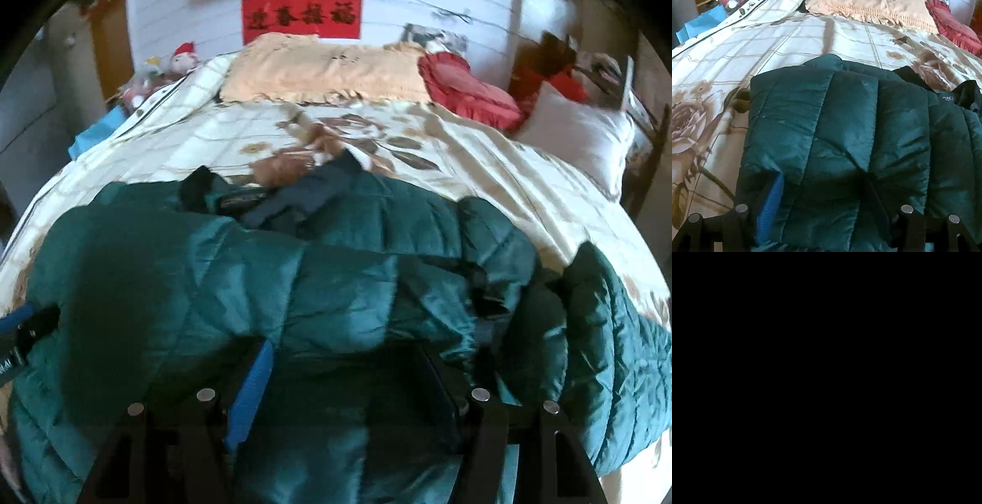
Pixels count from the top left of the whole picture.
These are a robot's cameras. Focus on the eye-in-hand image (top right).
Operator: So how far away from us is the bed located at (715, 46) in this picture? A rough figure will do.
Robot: Estimated at 375 mm.
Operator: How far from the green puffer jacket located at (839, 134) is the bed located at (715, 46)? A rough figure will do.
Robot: I'd say 479 mm.
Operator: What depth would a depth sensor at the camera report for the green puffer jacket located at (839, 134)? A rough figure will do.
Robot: I'd say 125 mm.
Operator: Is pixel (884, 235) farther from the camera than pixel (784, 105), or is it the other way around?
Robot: pixel (784, 105)
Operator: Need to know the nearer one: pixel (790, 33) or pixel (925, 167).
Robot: It looks like pixel (925, 167) is nearer.
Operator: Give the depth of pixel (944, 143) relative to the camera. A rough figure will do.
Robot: I'd estimate 118 mm.
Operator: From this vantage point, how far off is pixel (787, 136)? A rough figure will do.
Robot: I'd say 126 mm.
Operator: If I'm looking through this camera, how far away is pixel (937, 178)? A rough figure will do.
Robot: 103 mm from the camera.
